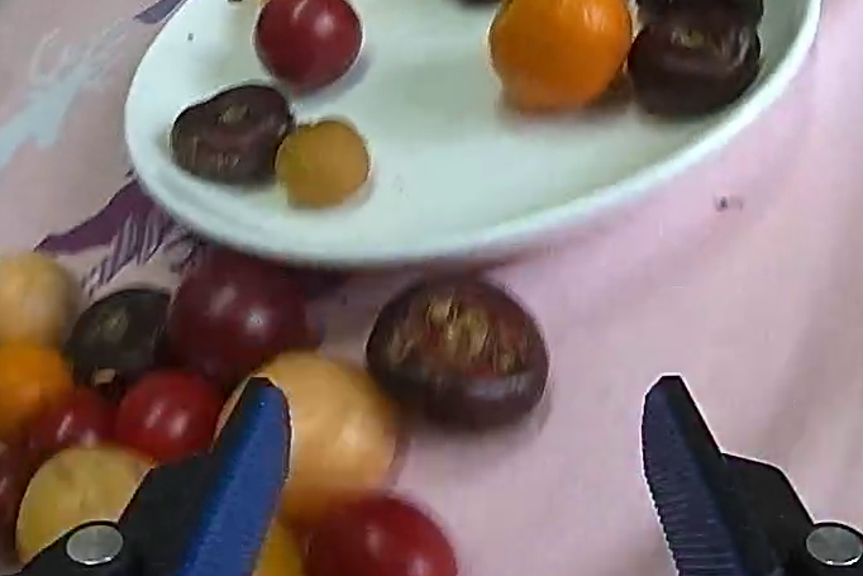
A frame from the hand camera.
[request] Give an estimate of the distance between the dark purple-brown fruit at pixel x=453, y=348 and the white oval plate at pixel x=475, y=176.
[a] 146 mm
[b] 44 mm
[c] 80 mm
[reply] c
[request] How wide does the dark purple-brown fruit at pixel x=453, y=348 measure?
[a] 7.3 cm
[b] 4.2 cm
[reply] b
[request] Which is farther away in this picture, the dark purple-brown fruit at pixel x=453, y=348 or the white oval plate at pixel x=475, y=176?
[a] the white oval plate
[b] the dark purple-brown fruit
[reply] a
